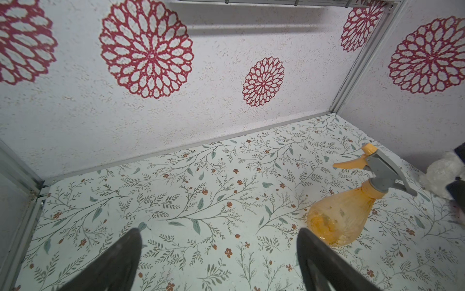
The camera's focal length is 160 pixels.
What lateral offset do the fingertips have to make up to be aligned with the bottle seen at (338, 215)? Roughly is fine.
24 centimetres right or so.
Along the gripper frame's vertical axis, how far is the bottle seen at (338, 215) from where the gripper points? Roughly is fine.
It's 18 centimetres down in the gripper's frame.
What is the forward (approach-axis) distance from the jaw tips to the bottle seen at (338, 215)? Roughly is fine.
17 centimetres in the pointing direction.
